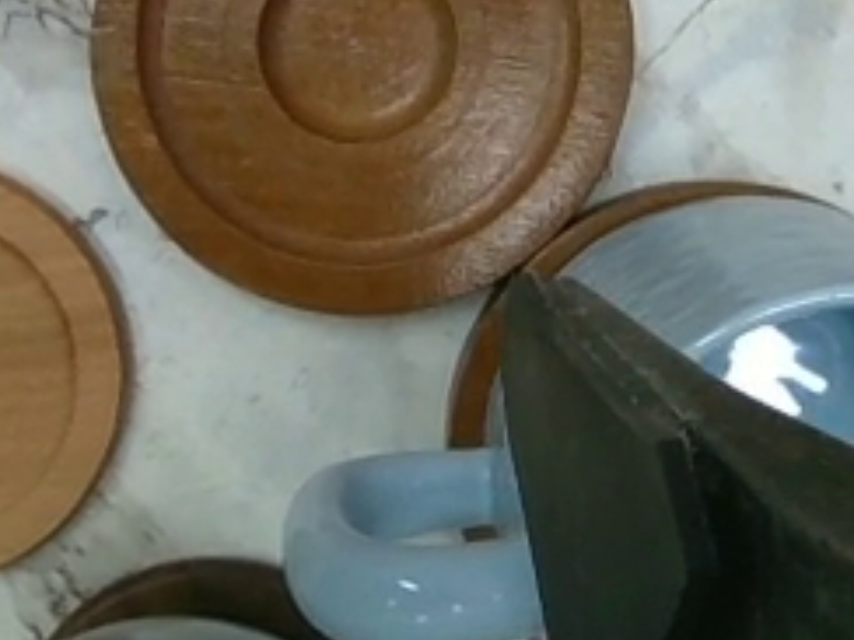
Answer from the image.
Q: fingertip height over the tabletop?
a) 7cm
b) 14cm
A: b
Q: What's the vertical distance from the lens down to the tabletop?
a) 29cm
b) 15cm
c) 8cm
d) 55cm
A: a
